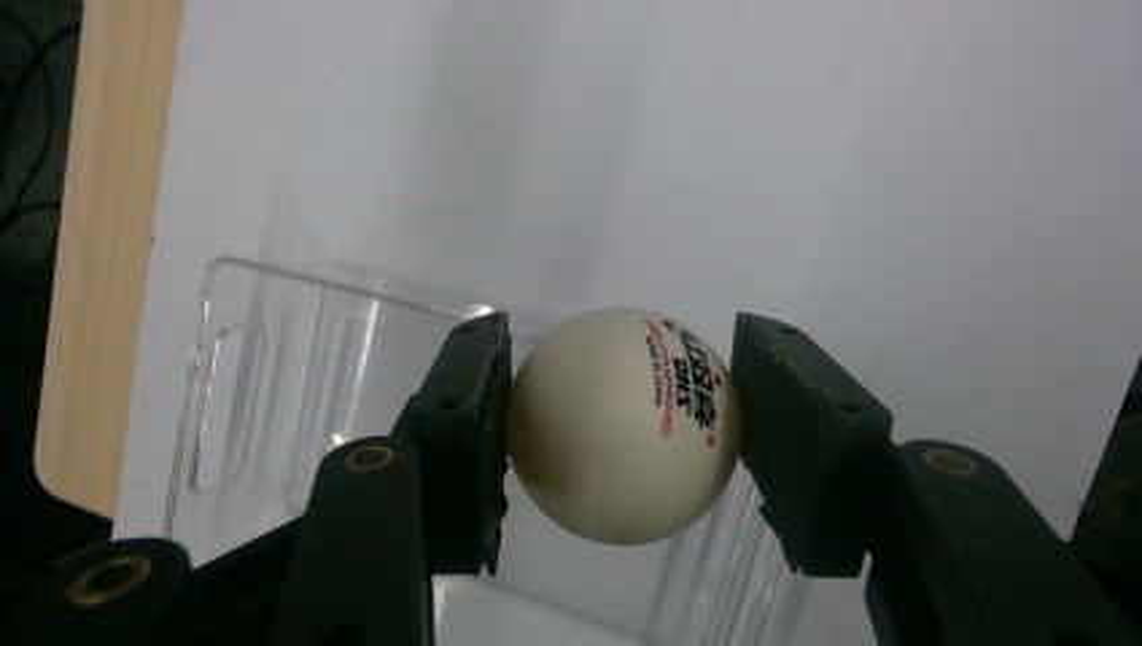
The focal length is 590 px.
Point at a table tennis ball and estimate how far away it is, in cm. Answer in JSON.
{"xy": [623, 415], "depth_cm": 7.6}
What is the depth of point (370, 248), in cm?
32.7
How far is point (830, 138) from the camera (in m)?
0.27
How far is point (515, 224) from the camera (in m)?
0.31
